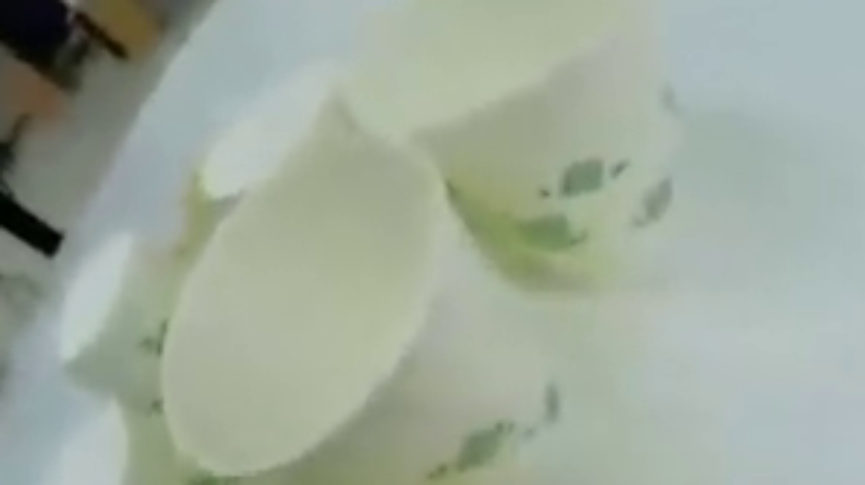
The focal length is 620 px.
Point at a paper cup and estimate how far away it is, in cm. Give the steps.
Position in the image: (352, 352)
Endpoints: (251, 474), (465, 239)
Size in the image = sqrt((465 - 251)^2 + (474 - 239)^2) = 318 px
True size: about 5.5 cm
Distance = focal length * true size / size in the image = 620 * 5.5 / 318 = 10.7 cm
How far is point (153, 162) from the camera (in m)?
0.467
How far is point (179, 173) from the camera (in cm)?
41.2
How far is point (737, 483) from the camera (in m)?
0.122
